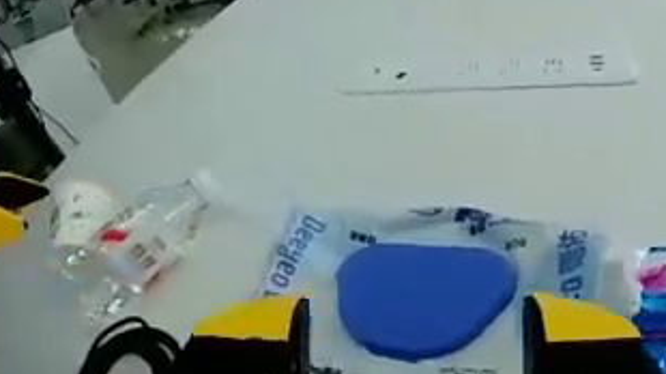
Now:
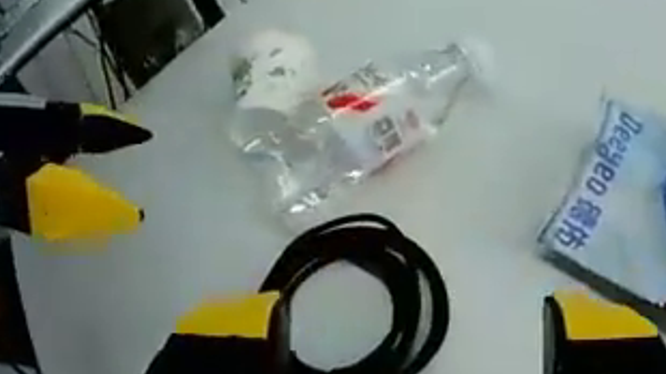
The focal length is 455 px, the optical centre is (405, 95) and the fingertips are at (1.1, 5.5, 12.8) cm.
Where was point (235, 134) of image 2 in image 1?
[53, 264]
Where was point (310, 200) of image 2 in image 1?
[103, 311]
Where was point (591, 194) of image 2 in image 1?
[276, 287]
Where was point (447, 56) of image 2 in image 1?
[187, 189]
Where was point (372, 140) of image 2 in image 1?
[134, 262]
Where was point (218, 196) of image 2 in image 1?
[47, 313]
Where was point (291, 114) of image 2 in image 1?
[86, 246]
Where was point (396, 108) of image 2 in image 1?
[144, 236]
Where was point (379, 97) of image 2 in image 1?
[129, 230]
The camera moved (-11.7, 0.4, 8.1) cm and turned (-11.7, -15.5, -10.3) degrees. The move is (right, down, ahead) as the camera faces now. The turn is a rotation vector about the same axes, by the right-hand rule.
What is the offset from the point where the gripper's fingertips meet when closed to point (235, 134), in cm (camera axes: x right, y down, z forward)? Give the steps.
In image 1: (53, 264)
Lens distortion: too large to triangulate
Depth ≈ 31.5 cm
Right of the camera ≈ -12.5 cm
Down from the camera ≈ 2.8 cm
Offset = (right, down, depth) - fingertips = (-12.5, 2.8, 31.5) - (1.1, 5.5, 12.8) = (-13.6, -2.7, 18.7) cm
Would the fingertips close on that exact spot? no
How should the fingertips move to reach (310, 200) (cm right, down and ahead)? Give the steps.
In image 1: (103, 311)
Lens distortion: too large to triangulate
Depth ≈ 28.3 cm
Right of the camera ≈ -6.1 cm
Down from the camera ≈ 6.8 cm
Offset = (right, down, depth) - fingertips = (-6.1, 6.8, 28.3) - (1.1, 5.5, 12.8) = (-7.2, 1.3, 15.5) cm
Would the fingertips close on that exact spot? no
